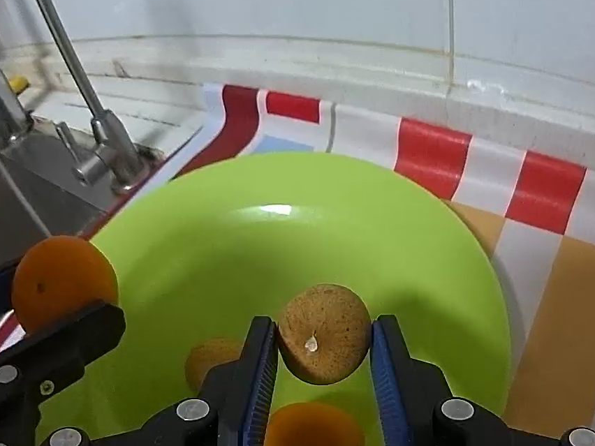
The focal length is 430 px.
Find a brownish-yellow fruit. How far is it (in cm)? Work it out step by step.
Pixel: (326, 323)
Endpoints: (324, 284), (324, 384)
Size in pixels = 384 - 284 = 100 px
Real size ≈ 2.8 cm
Distance = focal length × real size / size in pixels = 430 × 2.8 / 100 = 12.0 cm
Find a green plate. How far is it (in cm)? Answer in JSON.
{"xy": [218, 248], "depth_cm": 22.2}
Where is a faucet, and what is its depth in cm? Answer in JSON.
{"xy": [113, 153], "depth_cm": 28.7}
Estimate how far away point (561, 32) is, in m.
0.174
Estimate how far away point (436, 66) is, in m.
0.226
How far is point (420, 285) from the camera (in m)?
0.178
